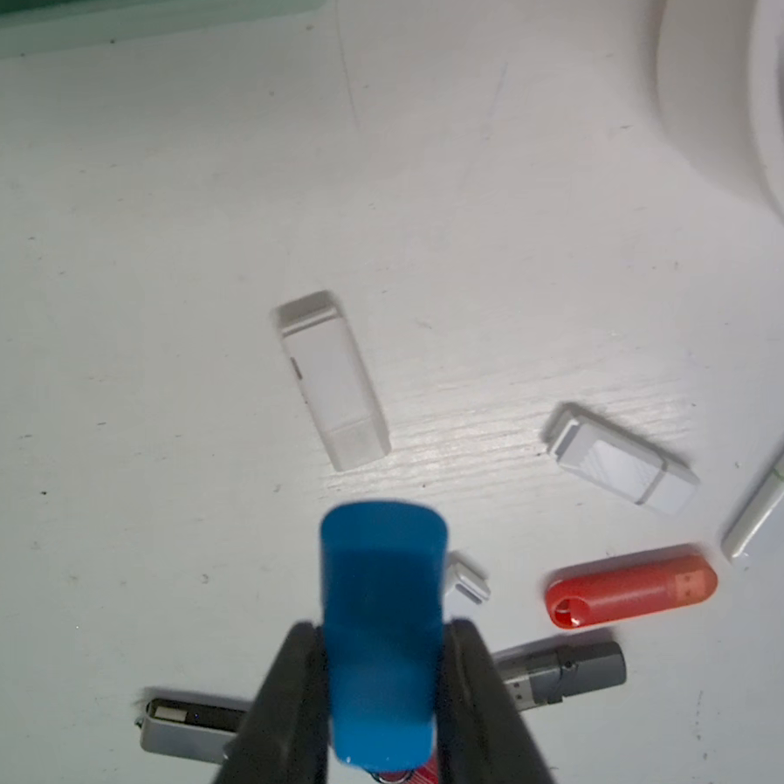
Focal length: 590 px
<question>Estimate the distance from the camera to the blue drive at (381, 538). In inches, please. Write numbers in words.</question>
<answer>Three inches</answer>
<question>Before I pick it up, is the white flash drive at (318, 341) wider than 1.6 inches? Return a boolean.</question>
<answer>False</answer>
<question>Okay, and how long is the white flash drive at (318, 341), in inches? Write numbers in words.</question>
<answer>Two inches</answer>
